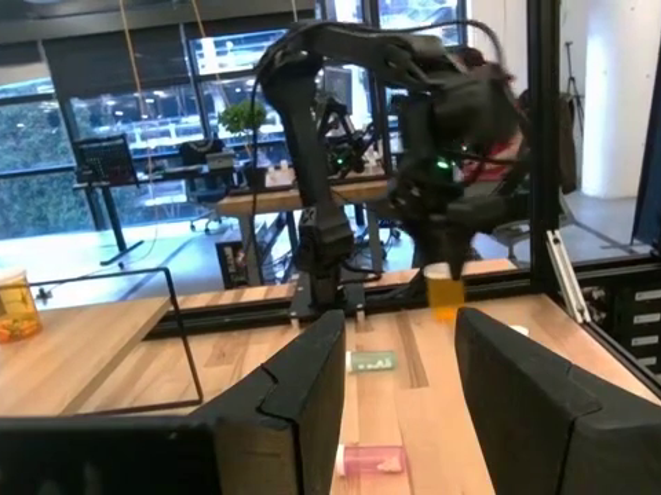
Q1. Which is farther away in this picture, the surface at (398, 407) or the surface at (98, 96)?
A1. That would be the surface at (98, 96).

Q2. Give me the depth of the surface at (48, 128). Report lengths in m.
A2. About 4.28 m.

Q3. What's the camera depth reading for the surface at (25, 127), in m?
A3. 4.27 m or so.

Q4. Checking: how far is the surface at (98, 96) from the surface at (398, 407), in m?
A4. I'd say 4.59 m.

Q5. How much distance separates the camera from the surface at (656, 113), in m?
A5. It's about 2.86 m away.

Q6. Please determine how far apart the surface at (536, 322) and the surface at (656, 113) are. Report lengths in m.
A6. I'd say 3.10 m.

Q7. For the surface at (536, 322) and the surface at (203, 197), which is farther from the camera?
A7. Farther: the surface at (203, 197)

